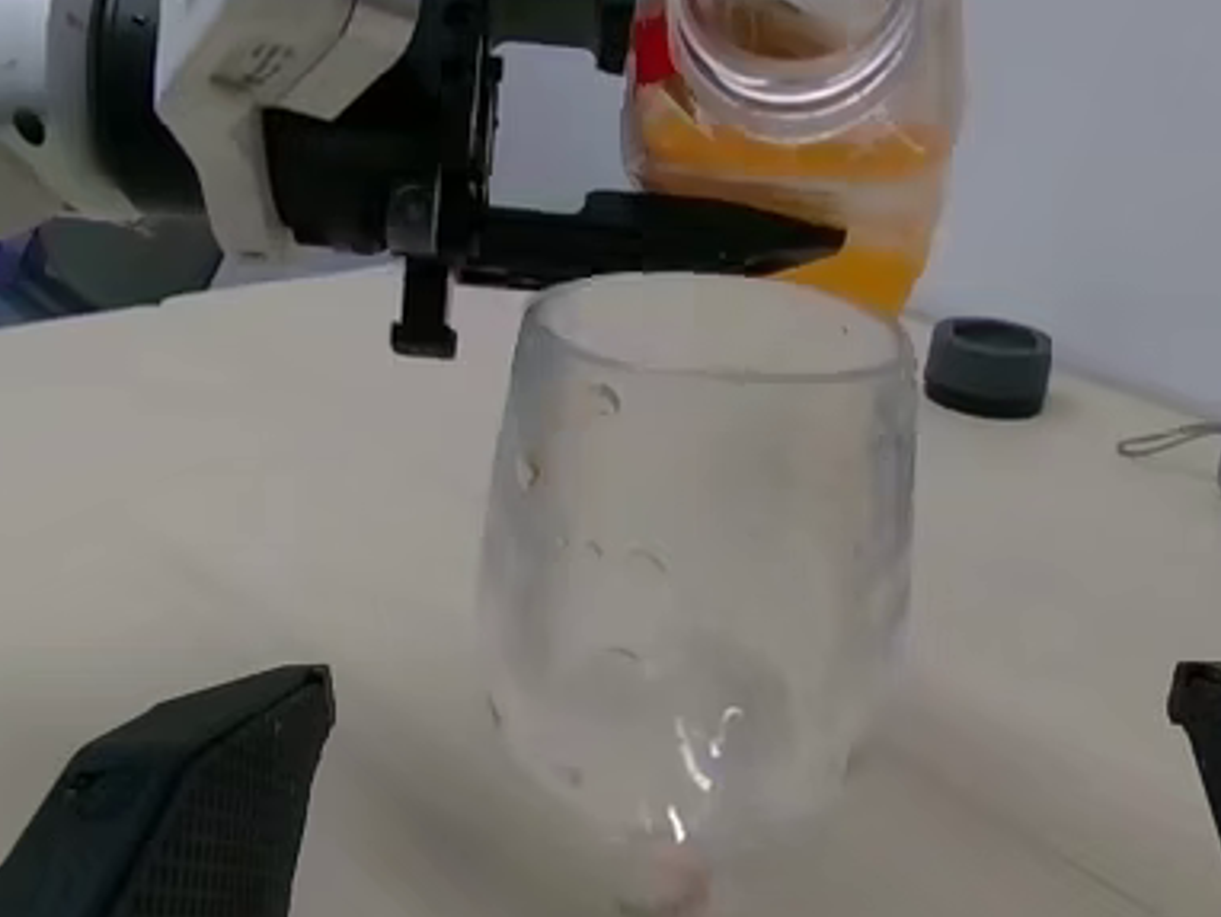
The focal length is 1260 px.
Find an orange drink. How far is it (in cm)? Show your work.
Pixel: (784, 167)
Endpoints: (634, 45), (961, 103)
Span in pixels = √((961 − 634)² + (103 − 45)²) = 332 px
Actual span ≈ 5.9 cm
Distance = focal length × actual span / span in pixels = 1260 × 5.9 / 332 = 22.4 cm
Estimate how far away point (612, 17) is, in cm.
23.7
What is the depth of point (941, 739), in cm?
40.1
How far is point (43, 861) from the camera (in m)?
0.07
